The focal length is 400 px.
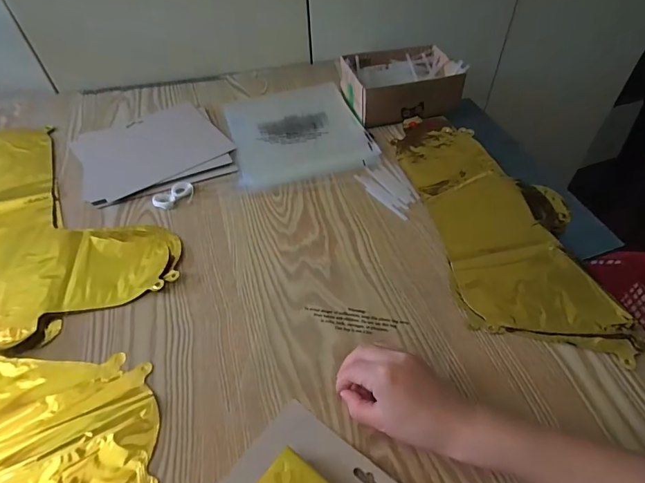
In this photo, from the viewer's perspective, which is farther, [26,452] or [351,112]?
[351,112]

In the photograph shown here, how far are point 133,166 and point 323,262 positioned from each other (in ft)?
1.079

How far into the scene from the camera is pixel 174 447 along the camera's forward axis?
360 mm

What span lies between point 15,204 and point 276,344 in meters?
0.413

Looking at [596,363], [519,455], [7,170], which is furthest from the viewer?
[7,170]

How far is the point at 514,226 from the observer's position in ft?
1.629

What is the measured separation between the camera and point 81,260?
49.5 centimetres

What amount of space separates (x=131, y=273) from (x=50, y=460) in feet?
0.621

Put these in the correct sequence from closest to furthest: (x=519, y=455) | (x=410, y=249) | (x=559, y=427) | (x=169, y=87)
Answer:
1. (x=519, y=455)
2. (x=559, y=427)
3. (x=410, y=249)
4. (x=169, y=87)

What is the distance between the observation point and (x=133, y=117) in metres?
0.697

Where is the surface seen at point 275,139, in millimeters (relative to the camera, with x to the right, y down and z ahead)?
(-73, -162, 644)

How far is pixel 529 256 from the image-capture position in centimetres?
45.9

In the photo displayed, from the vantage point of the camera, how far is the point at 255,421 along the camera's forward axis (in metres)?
0.368

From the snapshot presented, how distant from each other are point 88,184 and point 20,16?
31.4 cm

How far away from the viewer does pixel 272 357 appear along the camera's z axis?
0.408 meters

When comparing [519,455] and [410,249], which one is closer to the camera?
[519,455]

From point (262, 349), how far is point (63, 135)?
52.0cm

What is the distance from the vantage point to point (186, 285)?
0.472 meters

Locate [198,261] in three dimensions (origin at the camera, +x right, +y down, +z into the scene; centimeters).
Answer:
(-14.6, 2.4, 49.3)

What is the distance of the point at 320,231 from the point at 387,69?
0.381 meters

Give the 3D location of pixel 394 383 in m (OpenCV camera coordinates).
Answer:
(0.058, 0.112, 0.311)

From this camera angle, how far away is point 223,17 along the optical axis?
2.509 feet

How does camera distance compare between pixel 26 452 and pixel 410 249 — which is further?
pixel 410 249
